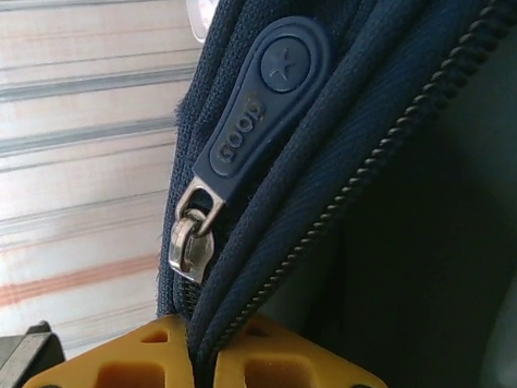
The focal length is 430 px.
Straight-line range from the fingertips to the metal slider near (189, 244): 0.03 m.
